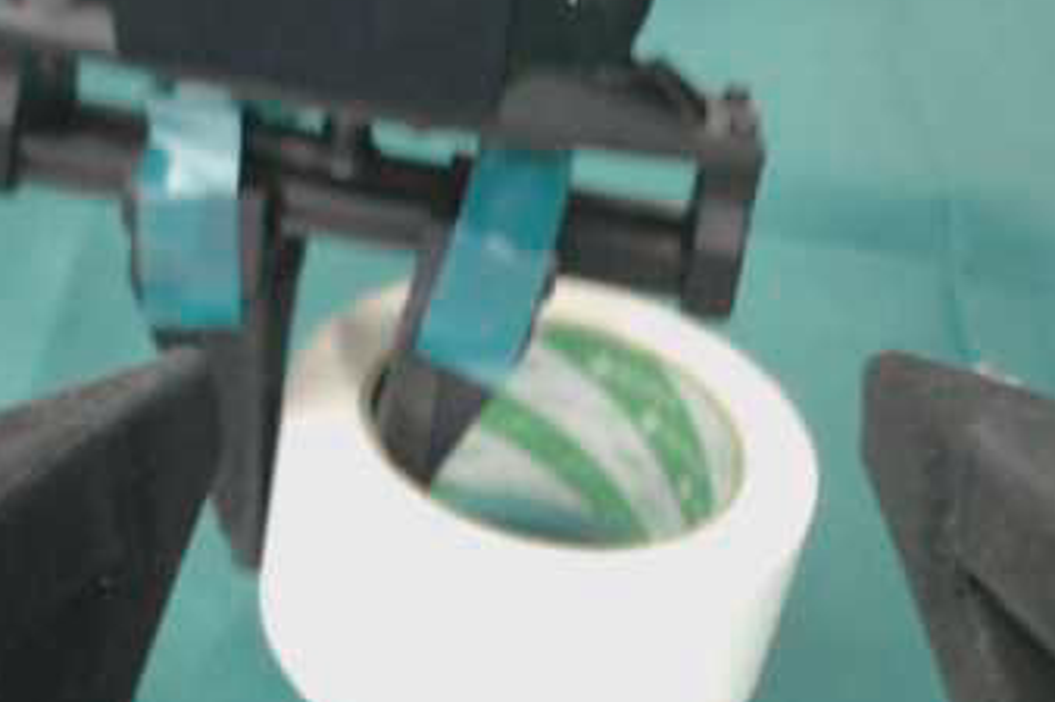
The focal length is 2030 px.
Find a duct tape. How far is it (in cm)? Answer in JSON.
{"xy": [535, 597], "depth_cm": 33.7}
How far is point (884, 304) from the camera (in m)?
0.567
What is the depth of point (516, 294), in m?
0.338
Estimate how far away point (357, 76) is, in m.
0.306
